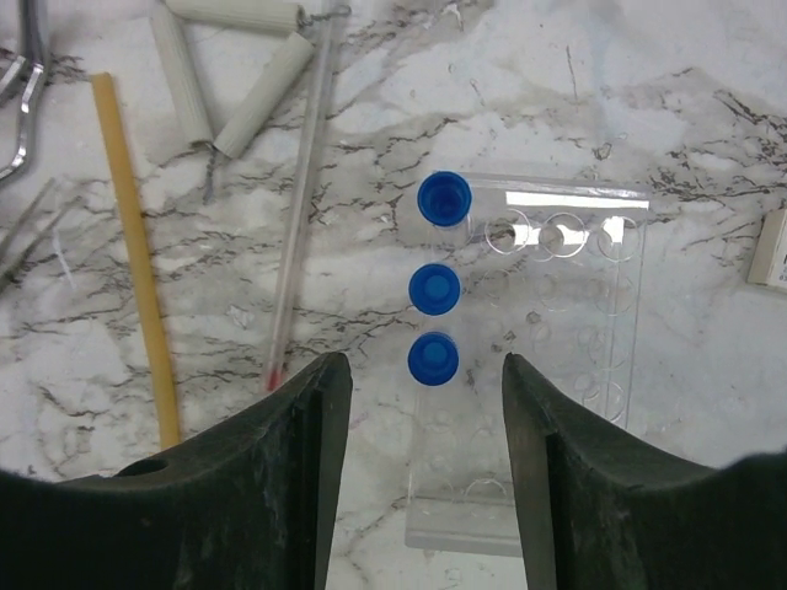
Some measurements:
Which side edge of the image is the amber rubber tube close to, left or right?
left

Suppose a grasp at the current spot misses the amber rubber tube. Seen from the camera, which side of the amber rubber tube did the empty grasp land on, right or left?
right

